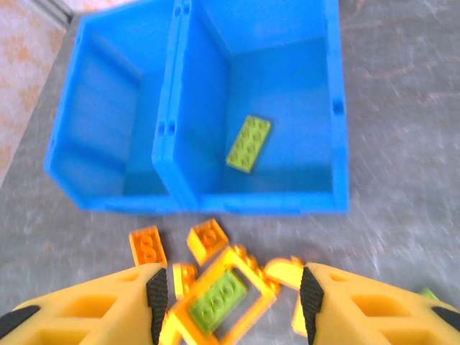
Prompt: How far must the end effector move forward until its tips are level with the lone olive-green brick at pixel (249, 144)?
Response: 0.241 meters

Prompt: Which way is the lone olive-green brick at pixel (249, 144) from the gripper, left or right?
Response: right

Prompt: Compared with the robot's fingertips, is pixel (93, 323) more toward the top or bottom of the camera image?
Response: bottom

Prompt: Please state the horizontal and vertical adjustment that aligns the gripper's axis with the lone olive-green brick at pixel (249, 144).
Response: 0.019 meters right / 0.044 meters down

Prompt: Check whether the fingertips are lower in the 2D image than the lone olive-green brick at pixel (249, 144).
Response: yes

